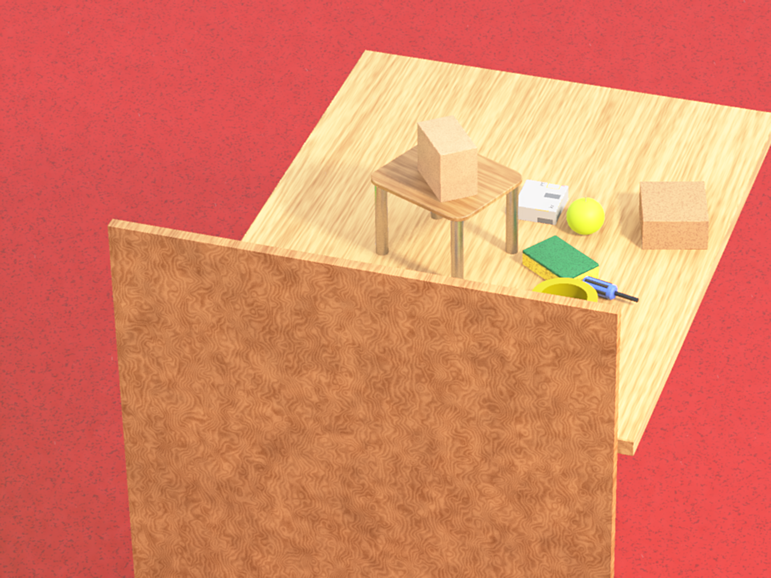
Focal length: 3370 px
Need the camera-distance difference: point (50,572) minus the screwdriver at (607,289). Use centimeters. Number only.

84

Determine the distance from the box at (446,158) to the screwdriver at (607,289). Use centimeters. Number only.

34

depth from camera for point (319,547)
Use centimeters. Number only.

527

